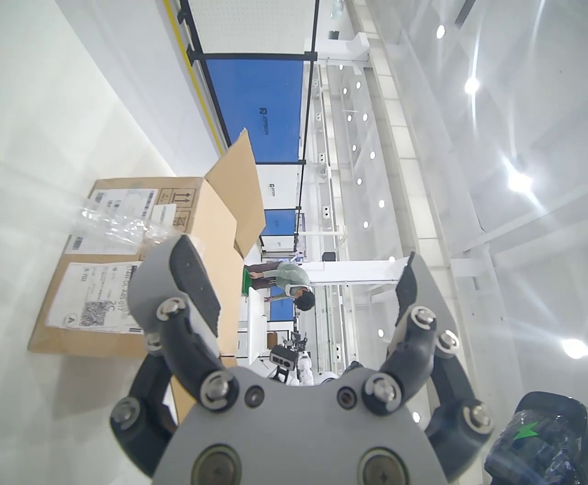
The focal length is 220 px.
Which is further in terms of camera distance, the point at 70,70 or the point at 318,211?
the point at 318,211

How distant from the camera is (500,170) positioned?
3.836 metres

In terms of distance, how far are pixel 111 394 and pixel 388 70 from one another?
8.408 metres

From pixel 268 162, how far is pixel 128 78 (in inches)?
85.35

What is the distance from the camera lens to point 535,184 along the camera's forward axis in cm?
323.6

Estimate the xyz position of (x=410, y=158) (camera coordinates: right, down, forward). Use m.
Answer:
(2.876, -2.203, 5.678)

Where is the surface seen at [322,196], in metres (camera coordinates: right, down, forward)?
(0.741, -1.572, 7.512)

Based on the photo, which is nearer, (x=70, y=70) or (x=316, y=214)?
(x=70, y=70)

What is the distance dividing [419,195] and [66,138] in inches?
246.95

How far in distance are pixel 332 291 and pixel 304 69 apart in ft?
20.322

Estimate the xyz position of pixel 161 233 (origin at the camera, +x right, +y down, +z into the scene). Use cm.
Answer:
(-17.3, -1.1, 26.7)

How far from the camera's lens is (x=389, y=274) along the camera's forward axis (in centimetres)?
554.8

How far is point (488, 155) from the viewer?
13.143 feet

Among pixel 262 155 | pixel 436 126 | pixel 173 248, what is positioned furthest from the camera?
pixel 436 126

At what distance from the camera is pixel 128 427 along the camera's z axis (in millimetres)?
59

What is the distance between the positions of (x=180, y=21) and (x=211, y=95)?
67.8cm

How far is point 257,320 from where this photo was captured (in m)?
1.953

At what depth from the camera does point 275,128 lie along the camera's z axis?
2716mm

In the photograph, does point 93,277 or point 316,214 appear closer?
point 93,277

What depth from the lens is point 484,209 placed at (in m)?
4.237

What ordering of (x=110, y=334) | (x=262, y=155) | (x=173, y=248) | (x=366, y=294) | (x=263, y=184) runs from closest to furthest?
(x=173, y=248) → (x=110, y=334) → (x=262, y=155) → (x=263, y=184) → (x=366, y=294)

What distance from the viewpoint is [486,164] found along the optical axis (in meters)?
4.064

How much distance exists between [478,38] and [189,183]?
21.143ft
